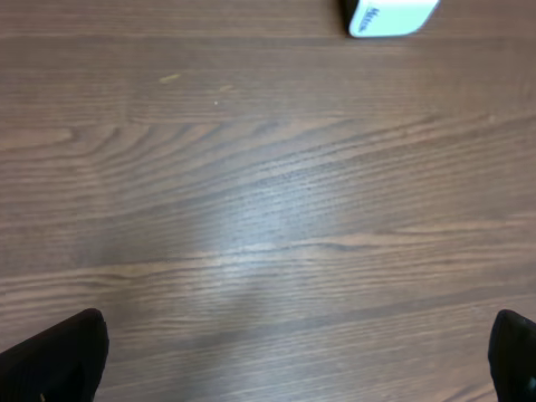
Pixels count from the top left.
Forward distance along the gripper's axis, fingertips to the small white box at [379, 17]? Use centimeters. A rough figure will do. Answer: 34cm
What direction, left or right, puts the gripper in line with the small white box? Answer: right
how much up/down does the arm need to go, in the tool frame, to face the small white box straight on
Use centimeters. A rough figure will do. Answer: up by 8cm
